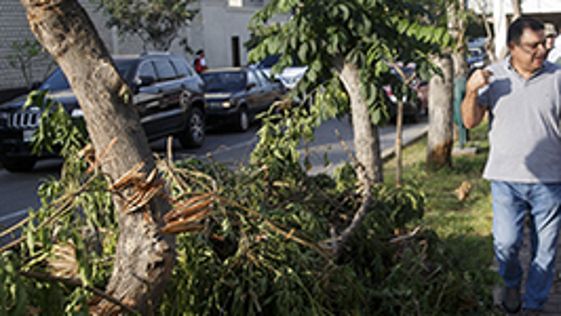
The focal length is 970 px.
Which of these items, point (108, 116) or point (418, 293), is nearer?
point (108, 116)

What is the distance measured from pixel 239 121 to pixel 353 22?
53.3ft

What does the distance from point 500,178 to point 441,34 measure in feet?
3.61

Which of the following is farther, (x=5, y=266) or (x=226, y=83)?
(x=226, y=83)

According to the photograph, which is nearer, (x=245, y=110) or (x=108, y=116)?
(x=108, y=116)

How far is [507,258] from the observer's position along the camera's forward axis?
608 centimetres

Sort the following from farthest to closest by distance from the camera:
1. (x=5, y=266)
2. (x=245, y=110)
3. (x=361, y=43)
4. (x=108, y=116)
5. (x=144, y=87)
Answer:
(x=245, y=110)
(x=144, y=87)
(x=361, y=43)
(x=108, y=116)
(x=5, y=266)

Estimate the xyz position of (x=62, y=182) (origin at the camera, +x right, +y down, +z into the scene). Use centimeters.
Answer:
(-107, 13, 501)

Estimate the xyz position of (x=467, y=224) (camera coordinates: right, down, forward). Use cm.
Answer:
(179, 63, 920)

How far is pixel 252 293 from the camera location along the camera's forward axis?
3.93 metres

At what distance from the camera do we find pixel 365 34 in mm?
6533

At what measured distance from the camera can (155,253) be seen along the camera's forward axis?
362 centimetres

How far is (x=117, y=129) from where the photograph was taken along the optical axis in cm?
373

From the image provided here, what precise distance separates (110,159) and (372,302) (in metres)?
1.92

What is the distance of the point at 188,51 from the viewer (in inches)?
1411

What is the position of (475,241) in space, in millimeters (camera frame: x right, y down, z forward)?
(1710, 729, 8398)

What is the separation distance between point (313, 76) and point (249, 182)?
1742mm

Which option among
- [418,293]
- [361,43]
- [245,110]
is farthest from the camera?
[245,110]

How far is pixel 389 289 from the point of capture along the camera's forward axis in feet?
16.5

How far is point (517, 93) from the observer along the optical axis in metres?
5.95

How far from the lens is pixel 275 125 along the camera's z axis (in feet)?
19.7

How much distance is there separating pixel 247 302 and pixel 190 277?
0.27m

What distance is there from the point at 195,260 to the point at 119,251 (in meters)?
0.34
